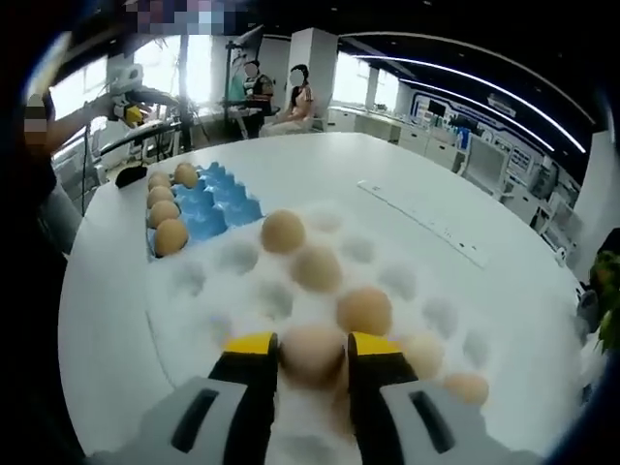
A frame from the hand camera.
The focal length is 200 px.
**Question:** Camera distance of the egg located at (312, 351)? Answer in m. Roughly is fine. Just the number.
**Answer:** 0.10

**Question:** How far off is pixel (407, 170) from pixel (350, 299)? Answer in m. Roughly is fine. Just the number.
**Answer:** 0.54

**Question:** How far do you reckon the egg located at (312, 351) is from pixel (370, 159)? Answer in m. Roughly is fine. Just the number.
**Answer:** 0.59

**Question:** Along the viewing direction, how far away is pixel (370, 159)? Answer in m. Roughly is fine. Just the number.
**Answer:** 0.57

